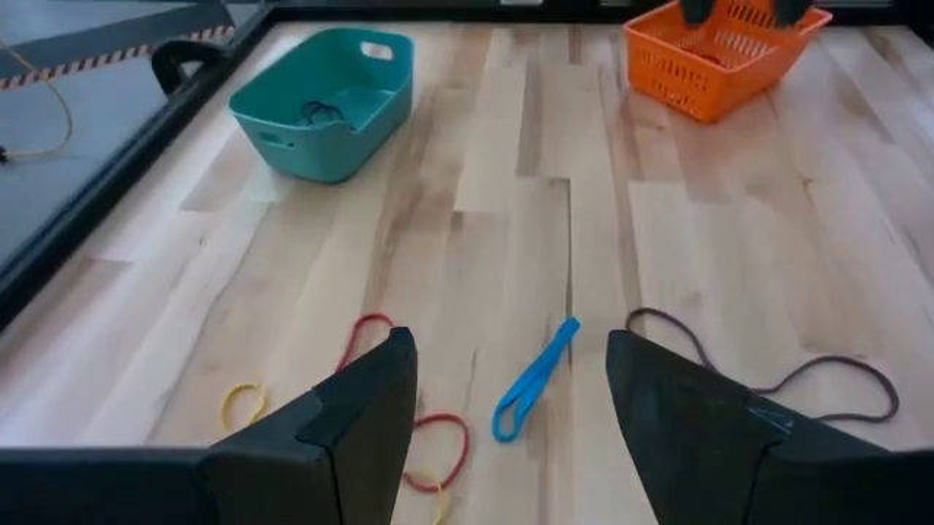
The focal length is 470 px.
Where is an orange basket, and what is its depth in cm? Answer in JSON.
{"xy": [724, 53], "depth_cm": 48.0}
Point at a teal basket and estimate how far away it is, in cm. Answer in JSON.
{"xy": [324, 101], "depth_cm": 44.9}
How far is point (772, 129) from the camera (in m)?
0.40
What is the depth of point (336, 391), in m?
0.07
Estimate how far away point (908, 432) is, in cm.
23.6
